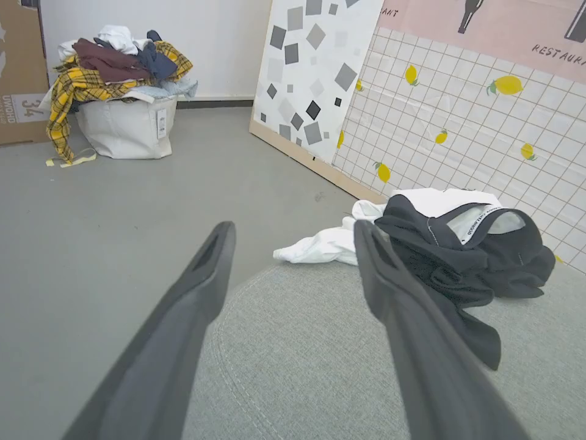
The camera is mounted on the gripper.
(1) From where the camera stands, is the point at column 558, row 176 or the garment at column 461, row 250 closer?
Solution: The nearer one is the garment at column 461, row 250.
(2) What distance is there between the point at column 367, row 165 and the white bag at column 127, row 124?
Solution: About 92.1 cm.
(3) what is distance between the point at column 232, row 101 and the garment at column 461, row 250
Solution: My estimate is 186.1 cm.
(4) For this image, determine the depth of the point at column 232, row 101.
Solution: 190.5 cm or so.
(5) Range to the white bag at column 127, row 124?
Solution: 105.9 cm or so.
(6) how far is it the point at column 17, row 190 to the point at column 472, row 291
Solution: It comes to 120.2 cm.
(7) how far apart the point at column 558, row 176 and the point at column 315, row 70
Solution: 90.2 cm
